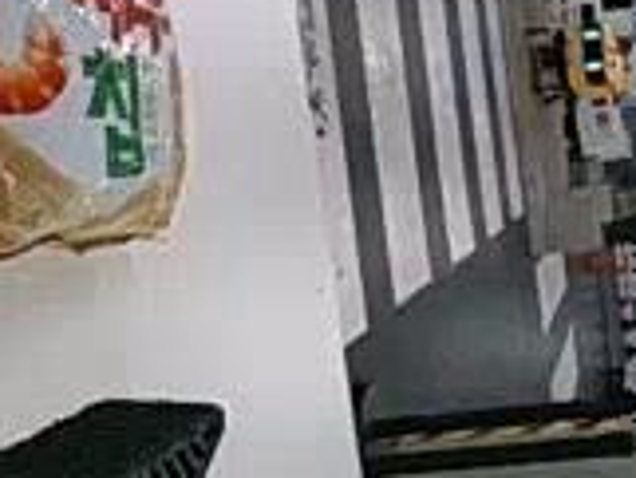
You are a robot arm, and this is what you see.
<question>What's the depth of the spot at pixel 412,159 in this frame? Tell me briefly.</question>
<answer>Roughly 12.2 ft.</answer>
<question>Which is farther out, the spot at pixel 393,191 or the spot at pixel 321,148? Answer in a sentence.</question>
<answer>The spot at pixel 393,191 is the more distant one.</answer>
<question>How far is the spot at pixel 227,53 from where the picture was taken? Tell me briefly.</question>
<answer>2.0 ft from the camera.</answer>
